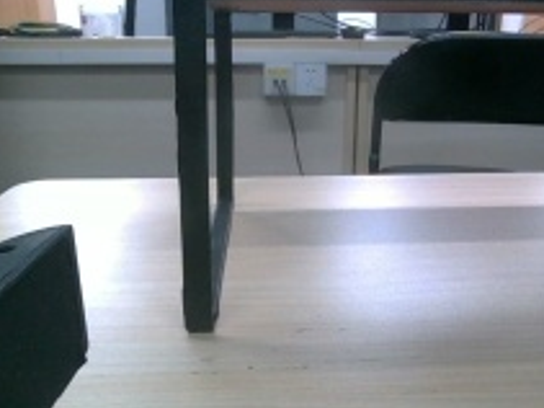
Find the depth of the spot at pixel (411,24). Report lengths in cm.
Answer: 184 centimetres.
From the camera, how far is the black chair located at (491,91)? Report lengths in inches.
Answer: 40 inches.
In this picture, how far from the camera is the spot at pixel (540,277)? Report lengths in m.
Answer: 0.32 metres.
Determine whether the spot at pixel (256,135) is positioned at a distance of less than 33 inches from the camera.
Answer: No.
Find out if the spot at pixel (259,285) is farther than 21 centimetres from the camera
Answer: Yes.
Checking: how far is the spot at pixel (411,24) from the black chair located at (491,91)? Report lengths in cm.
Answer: 91 centimetres.
